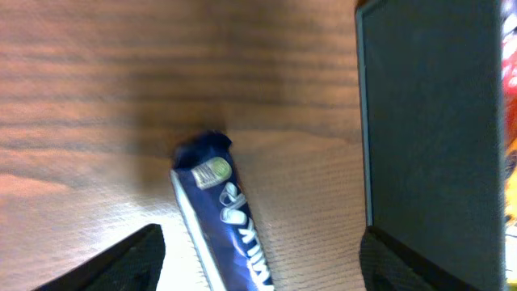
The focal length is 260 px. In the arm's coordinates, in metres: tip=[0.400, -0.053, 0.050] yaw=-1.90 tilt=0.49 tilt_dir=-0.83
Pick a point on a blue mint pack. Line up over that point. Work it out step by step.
Blue mint pack: at (212, 203)
Going straight down, the gripper lands at: (241, 212)
Offset right in the picture ~ -0.013 m
Offset up in the picture ~ 0.005 m
Picture right, in the arm's axes = (cos(yaw), sin(yaw)) = (cos(-1.90), sin(-1.90)) = (-0.323, -0.946)
Picture up, in the arm's axes = (-sin(yaw), cos(yaw)) = (0.946, -0.323)
Move = offset right * picture right + offset up * picture up = -0.013 * (-0.323, -0.946) + 0.005 * (0.946, -0.323) = (0.009, 0.011) m
Target = tip + move = (0.400, -0.053) + (0.009, 0.011) = (0.409, -0.042) m
Length of the move = sqrt(0.009**2 + 0.011**2) = 0.014 m
Lined up before the move (within 0.02 m)? 0.014 < 0.02, so yes
